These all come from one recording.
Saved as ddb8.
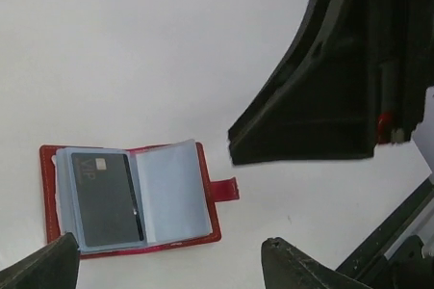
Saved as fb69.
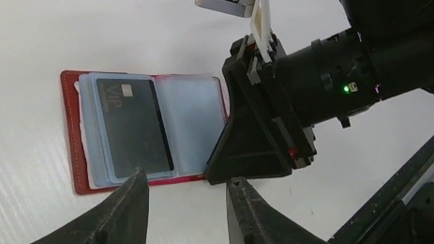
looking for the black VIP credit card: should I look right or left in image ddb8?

left

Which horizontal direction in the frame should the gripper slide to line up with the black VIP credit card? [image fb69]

left

